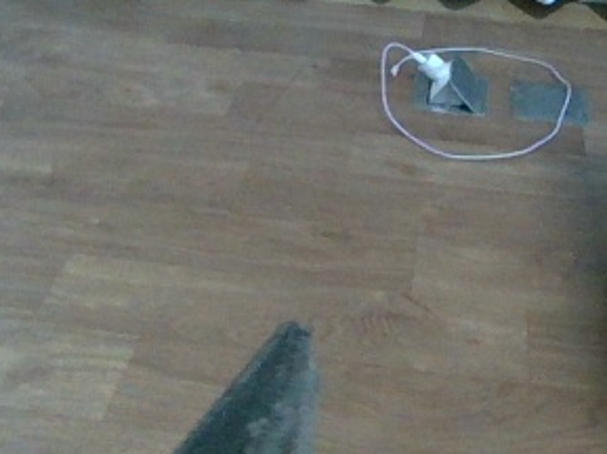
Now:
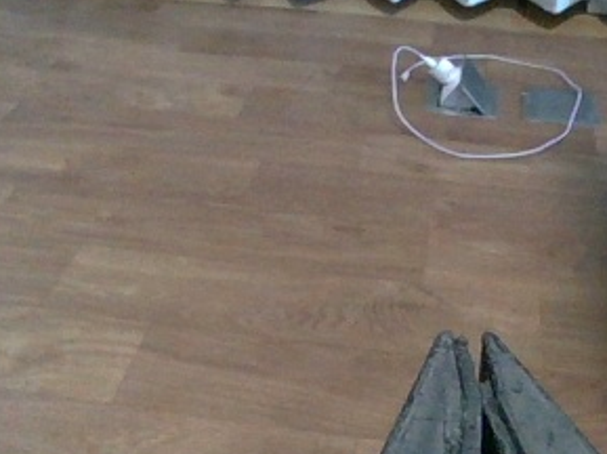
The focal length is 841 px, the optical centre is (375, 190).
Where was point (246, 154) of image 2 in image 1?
[235, 155]
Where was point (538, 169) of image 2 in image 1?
[527, 170]
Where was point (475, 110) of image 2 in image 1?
[464, 107]
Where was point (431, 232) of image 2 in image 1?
[420, 238]
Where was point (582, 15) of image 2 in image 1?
[574, 4]
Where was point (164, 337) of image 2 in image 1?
[154, 350]
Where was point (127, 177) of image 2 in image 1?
[115, 180]
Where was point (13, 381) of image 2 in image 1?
[4, 397]
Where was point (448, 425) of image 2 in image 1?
on the gripper
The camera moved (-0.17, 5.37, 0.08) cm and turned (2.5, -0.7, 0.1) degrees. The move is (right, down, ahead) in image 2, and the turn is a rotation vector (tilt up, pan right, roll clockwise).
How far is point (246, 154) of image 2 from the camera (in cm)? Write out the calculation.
In image 1: (235, 155)
Lens distortion: small
With the camera's turn undone = (235, 155) rotated by (-2.5, 0.7, -0.1) degrees = (246, 192)
Disparity in y = 192 − 154 = 38 px
Pixels from centre = 192 − 190 = 2 px
Depth = (focal length × move down − pixels from centre × move ahead) / disparity = (841 × 5.37 − 2 × 0.08) / 38 = (4516.17 − 0.16) / 38 = 4516.01 / 38 = 118.8 cm
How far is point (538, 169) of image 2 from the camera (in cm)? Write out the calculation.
In image 1: (527, 170)
Lens distortion: small
With the camera's turn undone = (527, 170) rotated by (-2.5, 0.7, -0.1) degrees = (538, 206)
Disparity in y = 206 − 169 = 37 px
Pixels from centre = 206 − 190 = 16 px
Depth = (focal length × move down − pixels from centre × move ahead) / disparity = (841 × 5.37 − 16 × 0.08) / 37 = (4516.17 − 1.28) / 37 = 4514.89 / 37 = 122.0 cm
